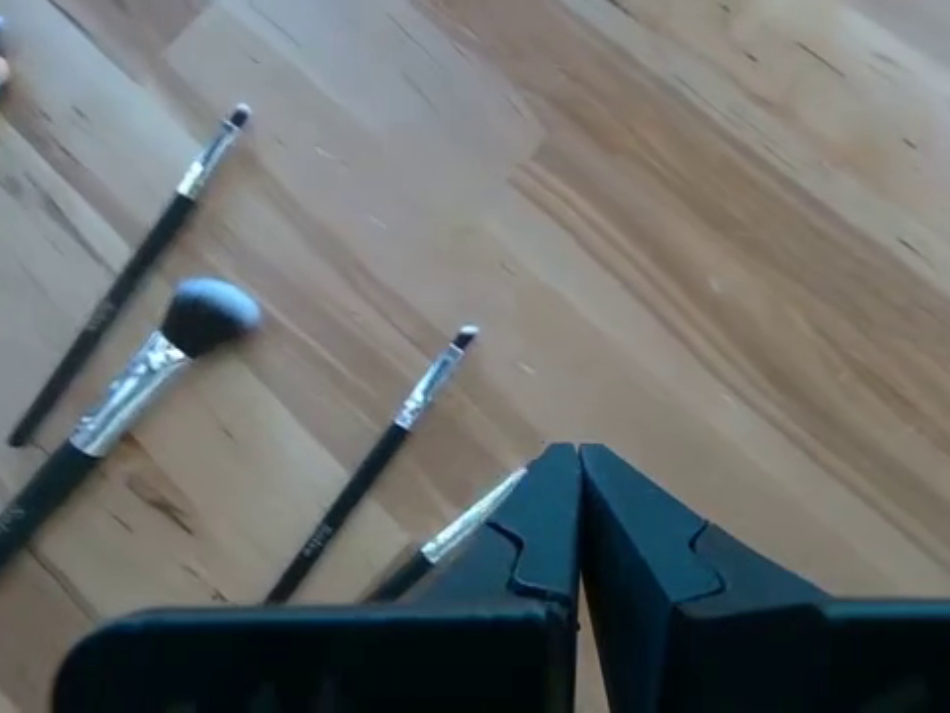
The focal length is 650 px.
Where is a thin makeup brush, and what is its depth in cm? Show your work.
Location: (163, 236)
Opposite edges: (17, 447), (246, 107)
Size in pixels = sqrt((246 - 17)**2 + (447 - 107)**2) = 410 px
True size ~ 14.2 cm
Distance = focal length * true size / size in pixels = 650 * 14.2 / 410 = 22.5 cm
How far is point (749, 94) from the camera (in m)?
0.207
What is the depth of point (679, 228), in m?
0.203
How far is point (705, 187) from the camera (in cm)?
20.4
